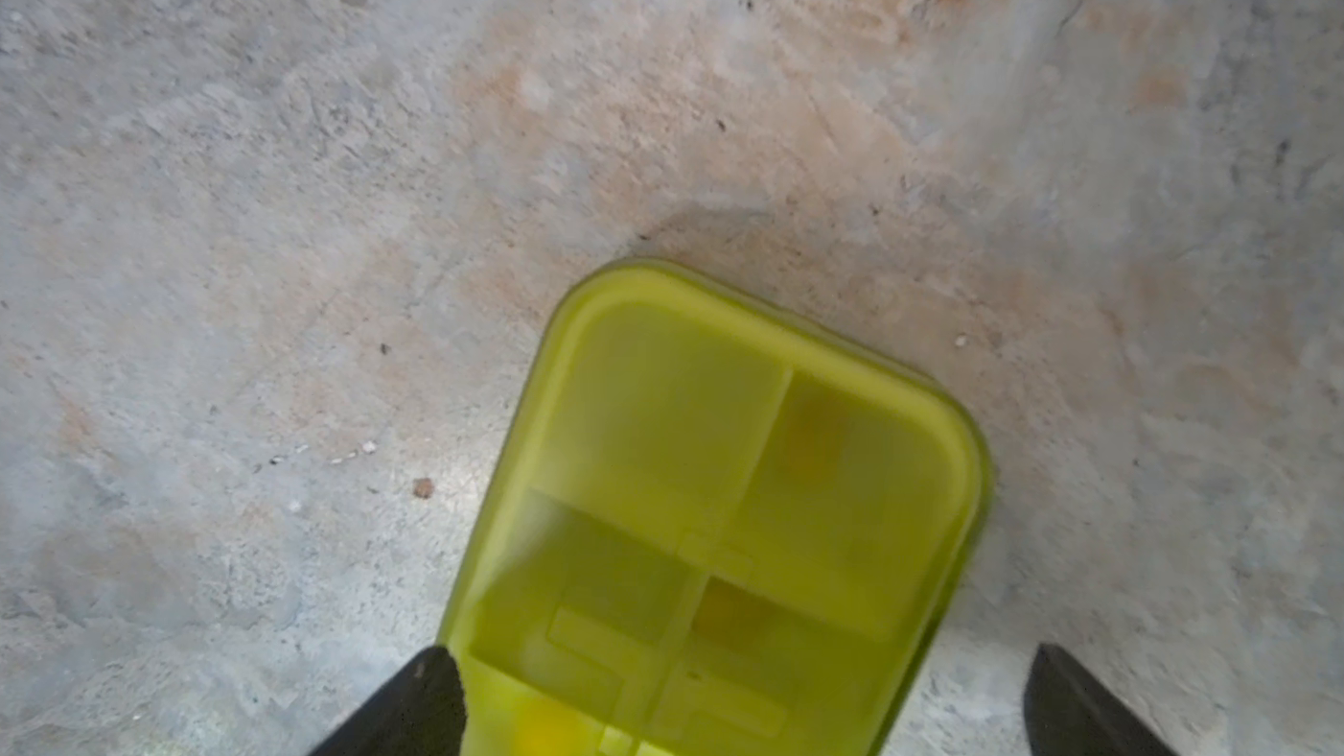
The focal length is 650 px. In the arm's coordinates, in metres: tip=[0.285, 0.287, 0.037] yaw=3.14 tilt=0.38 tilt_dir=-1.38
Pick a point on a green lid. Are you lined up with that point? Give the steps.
Green lid: at (737, 501)
Going straight down, the gripper lands at: (739, 647)
Gap right in the image ≈ -0.001 m
Gap up in the image ≈ 0.022 m
Image right, in the arm's axes = (cos(yaw), sin(yaw)) = (cos(3.14), sin(3.14)) = (-1.000, 0.002)
Image up, in the arm's axes = (-sin(yaw), cos(yaw)) = (-0.002, -1.000)
Move = gap right × image right + gap up × image up = -0.001 × (-1.000, 0.002) + 0.022 × (-0.002, -1.000) = (0.001, -0.022) m
Target = tip + move = (0.285, 0.287) + (0.001, -0.022) = (0.286, 0.265) m
Distance to move = √(0.001² + (-0.022)²) = 0.022 m
Lined up (within 0.02 m)? 0.022 ≥ 0.02, so no
